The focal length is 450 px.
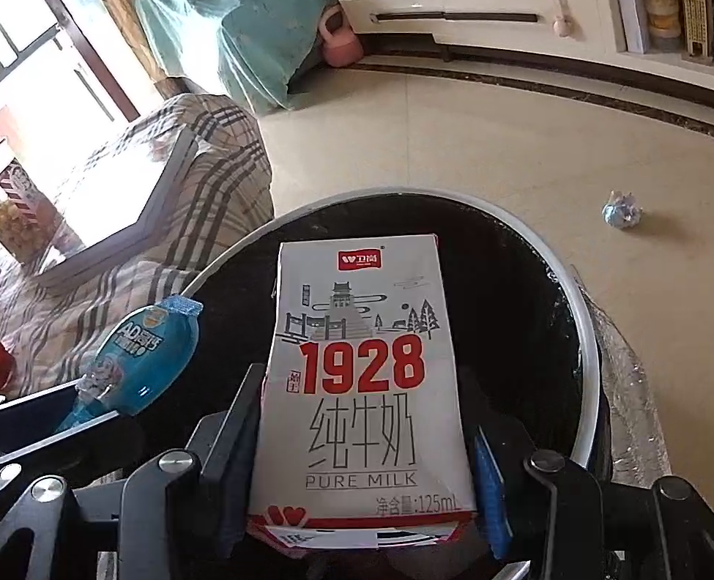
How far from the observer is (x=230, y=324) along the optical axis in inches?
9.22

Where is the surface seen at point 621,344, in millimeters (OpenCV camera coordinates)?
(270, 60, 405)

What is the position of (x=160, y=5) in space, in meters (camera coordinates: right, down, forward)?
(-0.959, -1.355, 1.708)

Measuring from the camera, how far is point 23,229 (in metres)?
0.461

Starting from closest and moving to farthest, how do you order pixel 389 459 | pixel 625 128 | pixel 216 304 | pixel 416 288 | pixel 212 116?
1. pixel 389 459
2. pixel 416 288
3. pixel 216 304
4. pixel 212 116
5. pixel 625 128

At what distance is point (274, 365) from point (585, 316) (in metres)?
0.094

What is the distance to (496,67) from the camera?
4.118 feet

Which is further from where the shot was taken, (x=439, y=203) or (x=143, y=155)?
(x=143, y=155)

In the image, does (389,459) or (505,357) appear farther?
(505,357)

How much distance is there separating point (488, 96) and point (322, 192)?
22.10 inches

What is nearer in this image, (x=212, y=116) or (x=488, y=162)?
(x=212, y=116)

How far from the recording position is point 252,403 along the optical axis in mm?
100

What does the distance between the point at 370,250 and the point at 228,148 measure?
1.388 ft

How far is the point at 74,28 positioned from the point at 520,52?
92.04 inches

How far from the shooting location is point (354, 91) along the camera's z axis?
5.098ft

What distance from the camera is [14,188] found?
43.3cm

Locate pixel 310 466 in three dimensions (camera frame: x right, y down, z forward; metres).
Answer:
(-0.010, 0.038, 0.092)

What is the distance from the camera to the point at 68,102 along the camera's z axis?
3049mm

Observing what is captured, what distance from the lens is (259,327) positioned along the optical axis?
0.242 metres

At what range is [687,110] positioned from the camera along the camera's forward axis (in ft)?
2.664

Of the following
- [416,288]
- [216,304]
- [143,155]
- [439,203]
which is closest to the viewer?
[416,288]

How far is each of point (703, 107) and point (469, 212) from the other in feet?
3.547

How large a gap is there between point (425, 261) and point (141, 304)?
218 millimetres
